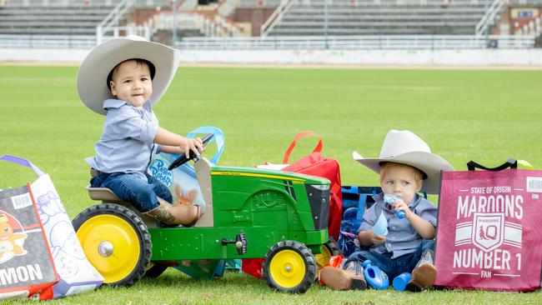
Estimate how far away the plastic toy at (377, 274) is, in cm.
815.5
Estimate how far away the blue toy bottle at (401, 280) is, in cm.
803.3
